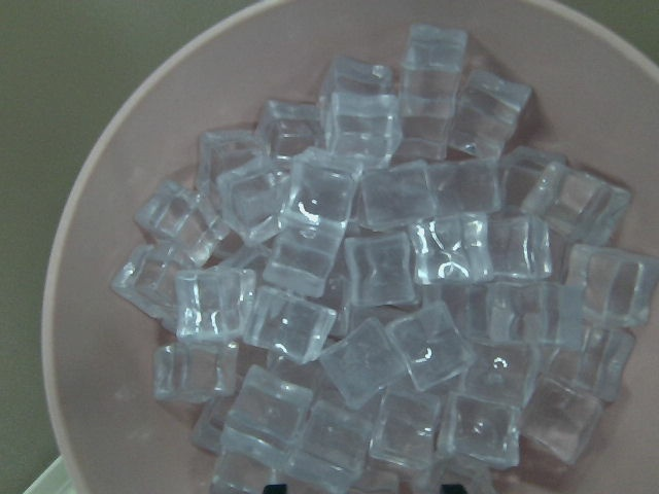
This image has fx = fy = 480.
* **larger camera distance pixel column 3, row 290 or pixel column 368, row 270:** pixel column 3, row 290
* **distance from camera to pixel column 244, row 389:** 0.17 m
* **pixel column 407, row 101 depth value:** 0.17 m
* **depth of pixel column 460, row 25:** 0.16 m
